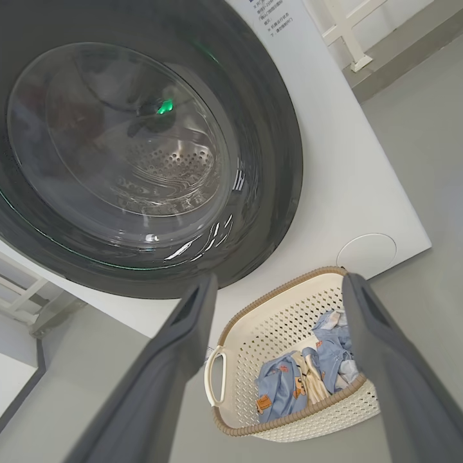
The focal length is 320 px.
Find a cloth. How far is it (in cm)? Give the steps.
Pixel: (282, 394)
Opposite edges: (258, 393), (302, 380)
Apparent span = sqrt((302 - 258)^2 + (393 - 380)^2) = 46 px
Actual span ≈ 7.4 cm
Distance from the camera = focal length * actual span / apparent span = 320 * 7.4 / 46 = 51.5 cm
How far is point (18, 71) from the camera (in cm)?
35.3
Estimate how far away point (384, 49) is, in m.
1.113
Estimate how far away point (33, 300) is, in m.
1.700
